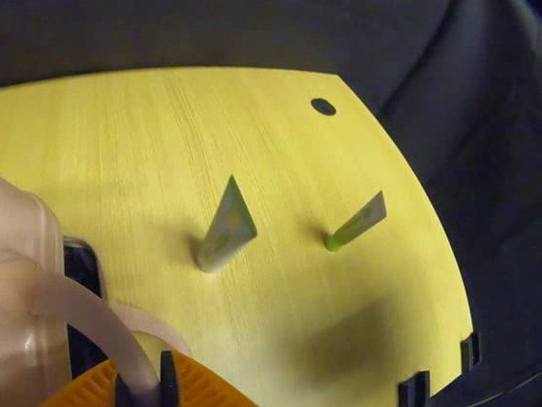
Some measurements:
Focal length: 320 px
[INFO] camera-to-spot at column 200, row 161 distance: 446 mm
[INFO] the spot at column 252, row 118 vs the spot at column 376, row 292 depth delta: 81 mm
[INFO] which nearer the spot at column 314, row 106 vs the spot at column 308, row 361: the spot at column 308, row 361
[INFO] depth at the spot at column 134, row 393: 89 mm
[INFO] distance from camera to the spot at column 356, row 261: 455 mm
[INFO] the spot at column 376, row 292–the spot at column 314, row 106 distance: 395 mm
